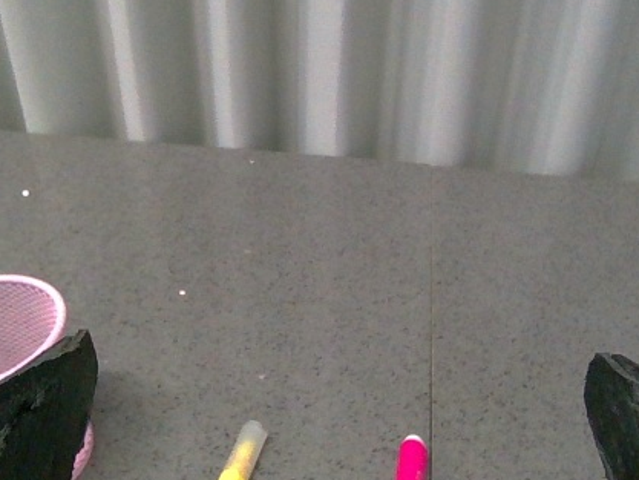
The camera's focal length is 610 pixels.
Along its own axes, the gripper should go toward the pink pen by 0.058 meters to the right and 0.212 meters down.
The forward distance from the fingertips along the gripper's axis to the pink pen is 0.152 meters.
